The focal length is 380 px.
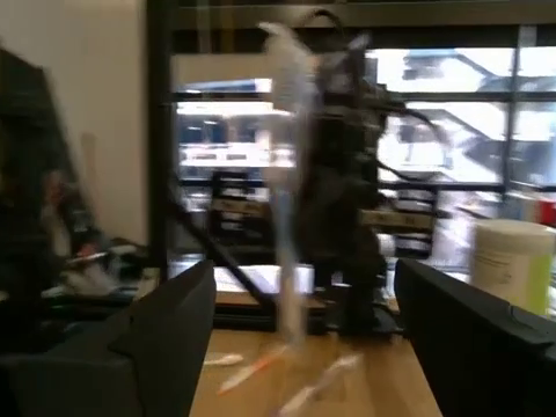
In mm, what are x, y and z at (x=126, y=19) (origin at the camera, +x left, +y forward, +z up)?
(1373, 3354, 1719)

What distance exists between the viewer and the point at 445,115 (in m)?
3.53

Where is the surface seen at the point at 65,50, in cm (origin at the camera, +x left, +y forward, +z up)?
(186.9, 324.2, 139.0)

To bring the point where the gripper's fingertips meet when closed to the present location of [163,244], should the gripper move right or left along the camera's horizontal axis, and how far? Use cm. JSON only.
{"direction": "left", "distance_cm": 20.9}

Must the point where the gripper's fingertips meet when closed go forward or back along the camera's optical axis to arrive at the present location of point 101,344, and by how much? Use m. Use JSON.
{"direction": "back", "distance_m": 0.050}

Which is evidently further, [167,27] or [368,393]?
[167,27]

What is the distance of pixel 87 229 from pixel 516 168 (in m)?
3.62

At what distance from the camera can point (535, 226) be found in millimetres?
535

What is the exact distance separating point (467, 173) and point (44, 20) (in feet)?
12.97

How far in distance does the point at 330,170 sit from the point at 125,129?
3594mm

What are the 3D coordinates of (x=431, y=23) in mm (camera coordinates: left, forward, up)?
(-1327, 3209, 1599)

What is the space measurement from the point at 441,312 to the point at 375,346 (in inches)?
22.80

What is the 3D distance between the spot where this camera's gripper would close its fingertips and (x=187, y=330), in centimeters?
4.2

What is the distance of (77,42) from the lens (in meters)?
3.34

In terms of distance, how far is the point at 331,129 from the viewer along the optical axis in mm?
296

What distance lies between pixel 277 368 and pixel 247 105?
338.1 centimetres

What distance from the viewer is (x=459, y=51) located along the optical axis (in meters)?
3.40

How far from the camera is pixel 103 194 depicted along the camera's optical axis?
356.5 cm

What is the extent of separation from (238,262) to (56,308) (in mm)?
363

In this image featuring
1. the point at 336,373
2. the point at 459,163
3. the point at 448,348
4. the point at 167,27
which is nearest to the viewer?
the point at 448,348

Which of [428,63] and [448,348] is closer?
[448,348]

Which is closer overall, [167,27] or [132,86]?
[167,27]

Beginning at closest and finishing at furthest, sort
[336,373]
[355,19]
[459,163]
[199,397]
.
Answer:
[199,397]
[336,373]
[355,19]
[459,163]

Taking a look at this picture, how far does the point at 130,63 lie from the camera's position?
11.197ft

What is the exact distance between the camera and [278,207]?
0.873ft

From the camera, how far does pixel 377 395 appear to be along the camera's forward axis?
48.5cm

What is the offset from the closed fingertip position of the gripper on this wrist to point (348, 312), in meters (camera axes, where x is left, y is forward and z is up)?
(-0.113, 0.551, -0.165)
